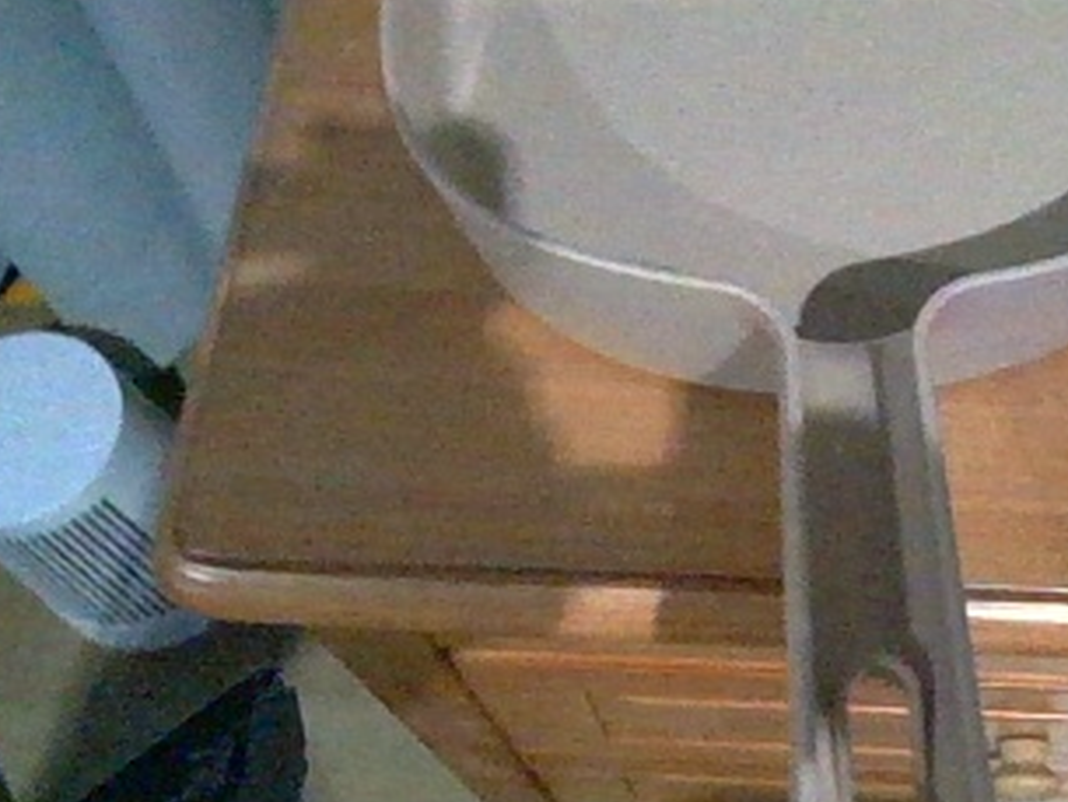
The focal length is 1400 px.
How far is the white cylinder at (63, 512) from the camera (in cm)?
72.8
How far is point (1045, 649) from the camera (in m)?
0.328
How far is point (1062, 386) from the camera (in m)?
0.345
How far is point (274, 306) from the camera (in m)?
0.357
